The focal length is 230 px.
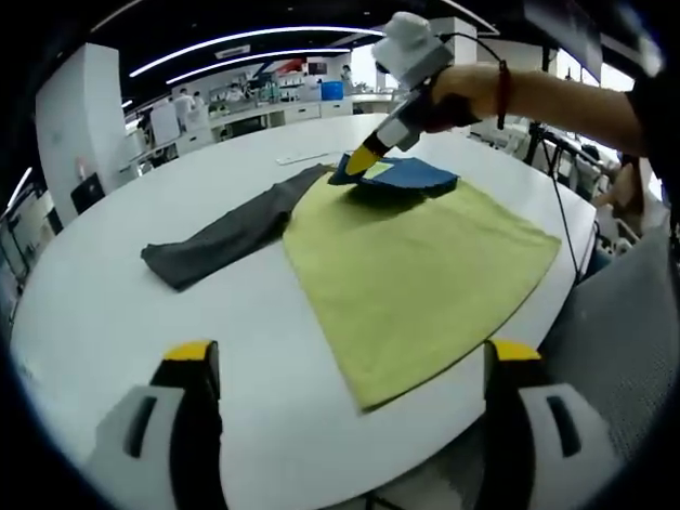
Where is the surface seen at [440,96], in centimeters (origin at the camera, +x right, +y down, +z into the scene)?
(9.6, -15.3, 16.7)

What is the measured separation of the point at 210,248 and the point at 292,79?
6.21m

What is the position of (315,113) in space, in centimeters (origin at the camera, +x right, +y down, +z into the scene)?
(-28.0, -154.3, 214.5)

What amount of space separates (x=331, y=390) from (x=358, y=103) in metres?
3.53

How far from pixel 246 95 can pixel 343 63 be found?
284.7 centimetres

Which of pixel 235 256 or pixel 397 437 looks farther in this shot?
pixel 235 256

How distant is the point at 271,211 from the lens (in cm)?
32.7

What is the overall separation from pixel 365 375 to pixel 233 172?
55.3 cm

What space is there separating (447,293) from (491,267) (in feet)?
0.25

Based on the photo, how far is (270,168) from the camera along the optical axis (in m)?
0.51

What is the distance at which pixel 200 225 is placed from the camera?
1.106 ft

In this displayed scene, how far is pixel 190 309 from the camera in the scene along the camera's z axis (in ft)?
0.70

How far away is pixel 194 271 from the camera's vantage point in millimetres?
252

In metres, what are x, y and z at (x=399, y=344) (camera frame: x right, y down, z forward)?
(0.049, 0.076, 0.178)

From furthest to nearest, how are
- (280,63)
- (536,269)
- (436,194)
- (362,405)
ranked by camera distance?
(280,63)
(436,194)
(536,269)
(362,405)

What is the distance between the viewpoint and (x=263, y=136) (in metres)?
0.81

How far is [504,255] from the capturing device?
0.799 feet

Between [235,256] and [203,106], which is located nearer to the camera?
[235,256]

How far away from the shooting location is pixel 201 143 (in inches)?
69.55

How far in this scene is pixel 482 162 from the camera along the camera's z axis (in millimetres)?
510

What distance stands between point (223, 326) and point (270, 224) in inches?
6.11

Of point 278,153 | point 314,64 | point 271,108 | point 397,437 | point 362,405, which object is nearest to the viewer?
point 397,437

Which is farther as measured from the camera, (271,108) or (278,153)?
(271,108)
